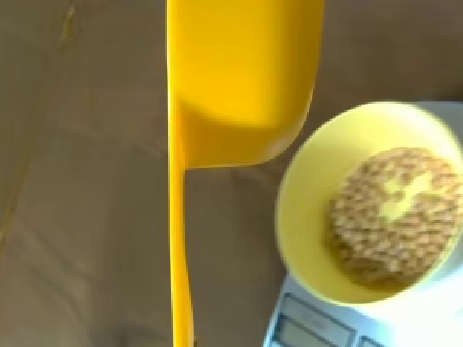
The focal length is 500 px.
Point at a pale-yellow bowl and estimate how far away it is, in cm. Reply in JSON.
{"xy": [381, 126], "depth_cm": 29.6}
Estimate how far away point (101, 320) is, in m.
0.638
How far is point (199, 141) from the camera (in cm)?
10.6
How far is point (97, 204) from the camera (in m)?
0.704
